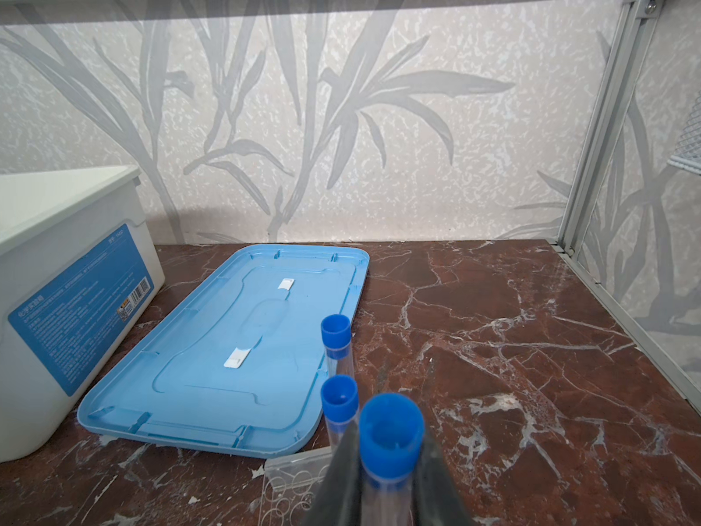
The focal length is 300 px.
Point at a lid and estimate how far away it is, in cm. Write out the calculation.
Pixel: (390, 417)
Edge pixels: (359, 436), (423, 436)
Apparent size = 423 - 359 = 64 px
Actual size: about 1.6 cm
Depth = focal length * actual size / apparent size = 300 * 1.6 / 64 = 7.5 cm
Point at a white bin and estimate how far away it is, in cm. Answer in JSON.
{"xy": [65, 254], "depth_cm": 30.4}
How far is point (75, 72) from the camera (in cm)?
49.9
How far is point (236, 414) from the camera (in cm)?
29.2
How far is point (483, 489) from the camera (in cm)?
23.8
